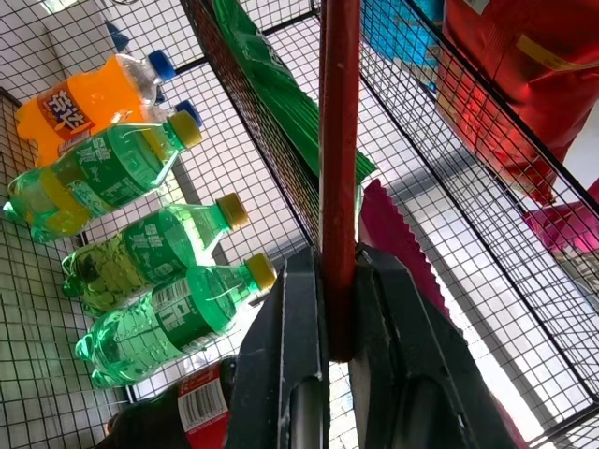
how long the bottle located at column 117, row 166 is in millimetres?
154
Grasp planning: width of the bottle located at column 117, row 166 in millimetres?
57
